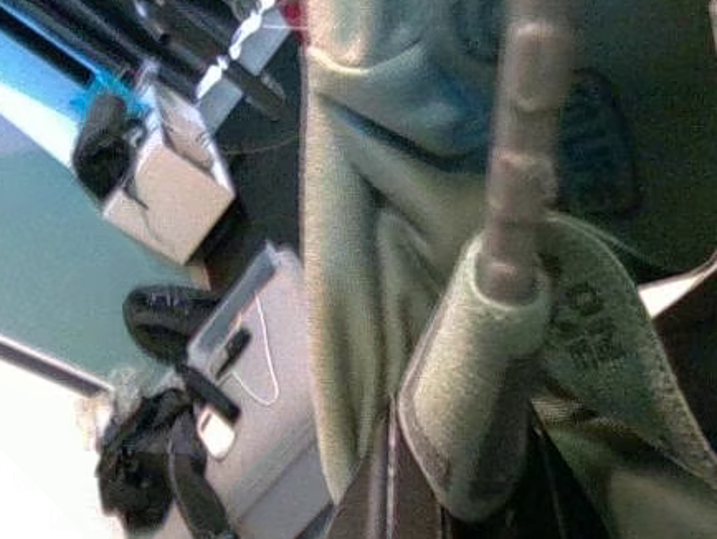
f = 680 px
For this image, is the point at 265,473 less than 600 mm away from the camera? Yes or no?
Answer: no
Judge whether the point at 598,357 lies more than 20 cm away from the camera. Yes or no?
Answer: no
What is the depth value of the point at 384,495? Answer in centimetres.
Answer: roughly 6.9 cm
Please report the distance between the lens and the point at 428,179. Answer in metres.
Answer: roughly 0.099 m
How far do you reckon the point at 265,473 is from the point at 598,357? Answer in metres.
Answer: roughly 1.034 m
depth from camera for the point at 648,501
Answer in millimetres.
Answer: roughly 91 mm
